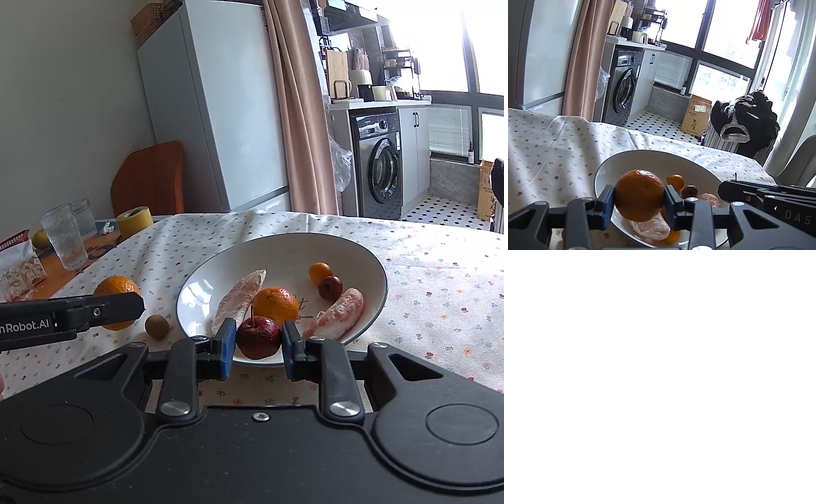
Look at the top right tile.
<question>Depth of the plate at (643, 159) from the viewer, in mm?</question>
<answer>346 mm</answer>
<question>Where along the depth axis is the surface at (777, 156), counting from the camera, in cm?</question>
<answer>121.9 cm</answer>
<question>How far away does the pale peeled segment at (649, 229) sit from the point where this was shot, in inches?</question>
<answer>8.6 in</answer>
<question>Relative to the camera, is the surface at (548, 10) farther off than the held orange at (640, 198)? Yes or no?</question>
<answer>yes</answer>
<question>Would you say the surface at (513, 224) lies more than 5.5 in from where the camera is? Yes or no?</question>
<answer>no</answer>
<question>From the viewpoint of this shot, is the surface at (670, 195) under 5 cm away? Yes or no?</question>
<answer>no</answer>
